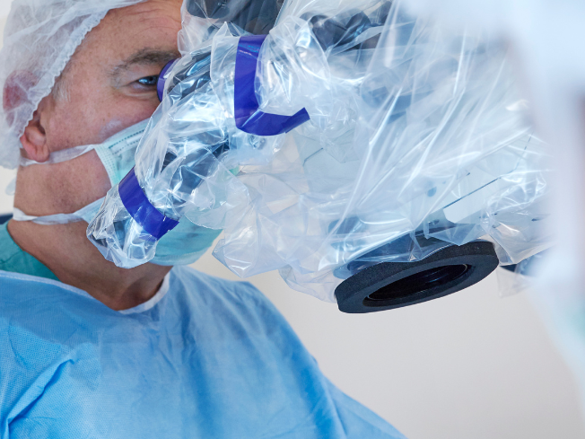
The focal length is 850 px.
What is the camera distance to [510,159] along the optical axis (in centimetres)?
63

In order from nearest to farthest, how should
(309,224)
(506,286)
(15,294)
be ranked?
(309,224), (506,286), (15,294)

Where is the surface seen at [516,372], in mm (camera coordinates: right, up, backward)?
(397, -276, -1634)

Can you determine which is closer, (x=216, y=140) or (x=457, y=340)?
(x=216, y=140)

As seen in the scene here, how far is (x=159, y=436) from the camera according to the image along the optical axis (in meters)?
1.04

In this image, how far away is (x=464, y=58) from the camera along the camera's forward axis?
0.49 m

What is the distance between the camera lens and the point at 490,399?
1.68 metres

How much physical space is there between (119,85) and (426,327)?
91 centimetres

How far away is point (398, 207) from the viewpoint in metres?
0.65

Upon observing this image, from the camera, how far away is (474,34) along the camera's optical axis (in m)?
0.48

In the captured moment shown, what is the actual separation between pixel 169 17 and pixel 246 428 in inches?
22.2

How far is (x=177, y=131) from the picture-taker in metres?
0.76

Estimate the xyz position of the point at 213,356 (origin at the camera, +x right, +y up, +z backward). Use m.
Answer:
(-0.11, -0.20, -1.22)

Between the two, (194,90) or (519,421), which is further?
(519,421)

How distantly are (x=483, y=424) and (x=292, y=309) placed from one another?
47cm

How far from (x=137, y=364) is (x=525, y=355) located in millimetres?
811

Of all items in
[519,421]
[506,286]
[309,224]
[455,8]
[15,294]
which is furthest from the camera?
[519,421]

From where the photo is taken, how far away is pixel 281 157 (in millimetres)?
758

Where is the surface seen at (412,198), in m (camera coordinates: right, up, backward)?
(0.08, 0.02, -0.63)

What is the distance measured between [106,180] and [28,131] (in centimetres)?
18

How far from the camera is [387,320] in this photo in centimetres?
181

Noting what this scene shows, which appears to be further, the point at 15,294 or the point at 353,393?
the point at 353,393

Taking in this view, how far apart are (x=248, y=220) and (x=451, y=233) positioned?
0.19m
